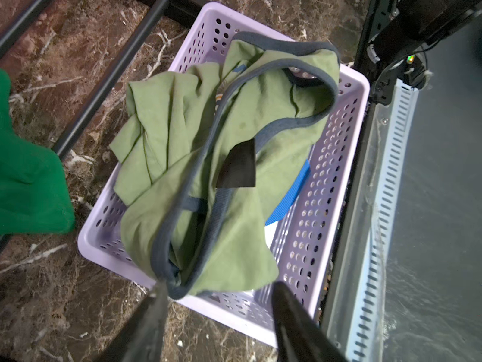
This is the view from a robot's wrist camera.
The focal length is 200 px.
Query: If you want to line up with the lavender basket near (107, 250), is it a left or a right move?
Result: My answer: left.
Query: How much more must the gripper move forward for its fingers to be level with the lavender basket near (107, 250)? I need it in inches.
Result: About 3.7 inches.
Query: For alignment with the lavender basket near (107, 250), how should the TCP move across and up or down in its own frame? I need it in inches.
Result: The gripper should go 4.5 inches left and 2.9 inches down.
